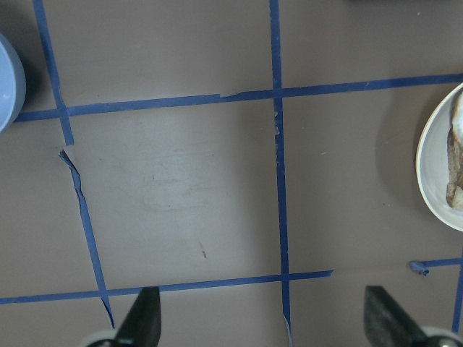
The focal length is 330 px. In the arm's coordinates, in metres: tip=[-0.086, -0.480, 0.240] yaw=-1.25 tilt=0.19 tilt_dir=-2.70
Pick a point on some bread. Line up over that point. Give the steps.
Bread: pixel (452, 193)
Spot straight below the gripper: (239, 163)
Offset right in the picture ≈ 0.253 m
Offset up in the picture ≈ -0.035 m
Picture right, in the arm's axes = (cos(yaw), sin(yaw)) = (cos(-1.25), sin(-1.25)) = (0.315, -0.949)
Picture up, in the arm's axes = (-sin(yaw), cos(yaw)) = (0.949, 0.315)
Move = offset right × picture right + offset up × picture up = 0.253 × (0.315, -0.949) + (-0.035) × (0.949, 0.315) = (0.046, -0.251) m
Goal = tip + move = (-0.086, -0.480) + (0.046, -0.251) = (-0.040, -0.731) m
Distance to move = √(0.046² + (-0.251)²) = 0.255 m
Lined up to begin with (within 0.02 m)? 0.255 ≥ 0.02, so no
